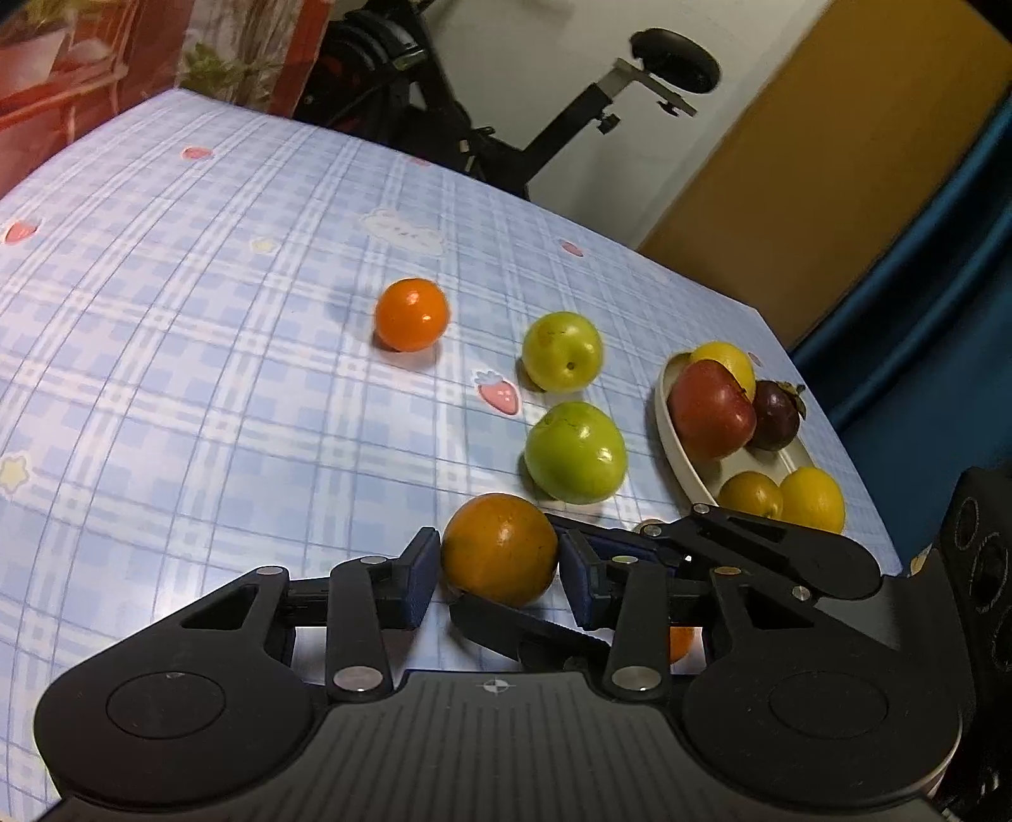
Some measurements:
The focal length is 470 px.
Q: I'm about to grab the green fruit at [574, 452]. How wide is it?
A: That'd be about 4.6 cm.
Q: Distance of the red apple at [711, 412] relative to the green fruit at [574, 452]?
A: They're about 10.3 cm apart.
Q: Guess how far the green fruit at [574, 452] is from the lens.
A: Around 19.7 cm.
